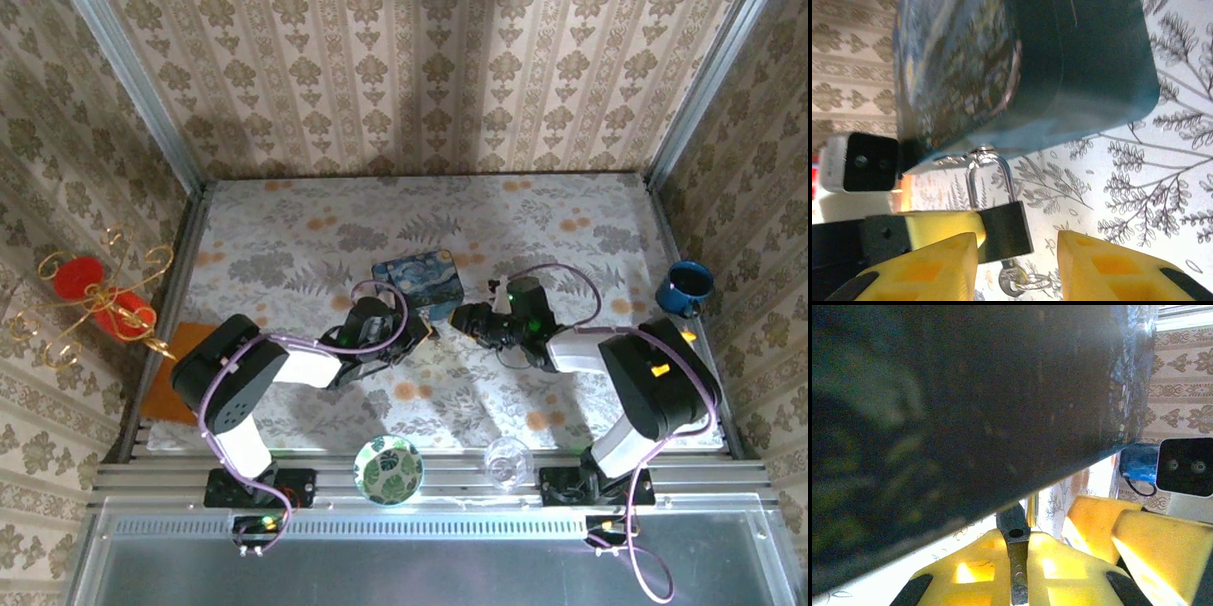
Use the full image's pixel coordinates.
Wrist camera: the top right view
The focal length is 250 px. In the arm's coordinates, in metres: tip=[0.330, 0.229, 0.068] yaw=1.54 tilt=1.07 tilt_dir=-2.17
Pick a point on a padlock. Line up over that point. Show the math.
Padlock: at (1000, 230)
Going straight down, the gripper lands at: (1108, 222)
Error right in the image ≈ -0.033 m
Error up in the image ≈ -0.004 m
Image right, in the arm's axes = (cos(yaw), sin(yaw)) = (cos(1.54), sin(1.54)) = (0.031, 1.000)
Image up, in the arm's axes = (-sin(yaw), cos(yaw)) = (-1.000, 0.031)
Move = error right * image right + error up * image up = -0.033 * (0.031, 1.000) + (-0.004) * (-1.000, 0.031) = (0.003, -0.033) m
Goal = tip + move = (0.330, 0.229) + (0.003, -0.033) = (0.333, 0.196) m
Distance to move = sqrt(0.003^2 + (-0.033)^2) = 0.033 m
Already lined up (within 0.02 m)? 0.033 >= 0.02, so no
